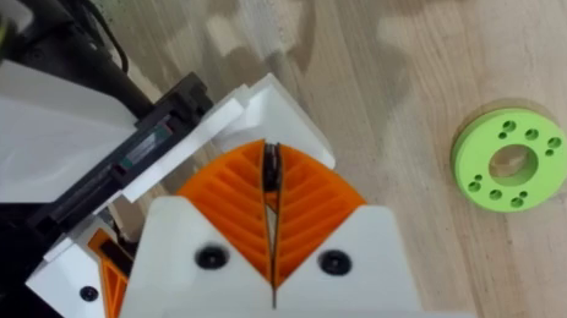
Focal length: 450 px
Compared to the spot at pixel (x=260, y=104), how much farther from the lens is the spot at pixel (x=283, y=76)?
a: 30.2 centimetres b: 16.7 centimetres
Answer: b
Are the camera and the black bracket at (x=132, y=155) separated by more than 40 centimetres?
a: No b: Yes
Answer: a
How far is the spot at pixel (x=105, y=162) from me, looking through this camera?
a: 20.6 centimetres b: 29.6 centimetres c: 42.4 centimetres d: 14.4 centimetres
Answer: a
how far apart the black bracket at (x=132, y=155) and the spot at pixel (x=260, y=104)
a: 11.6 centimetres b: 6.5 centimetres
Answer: b
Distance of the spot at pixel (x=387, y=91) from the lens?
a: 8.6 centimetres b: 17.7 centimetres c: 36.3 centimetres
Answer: c
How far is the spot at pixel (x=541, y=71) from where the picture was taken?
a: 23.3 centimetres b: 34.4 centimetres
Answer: b
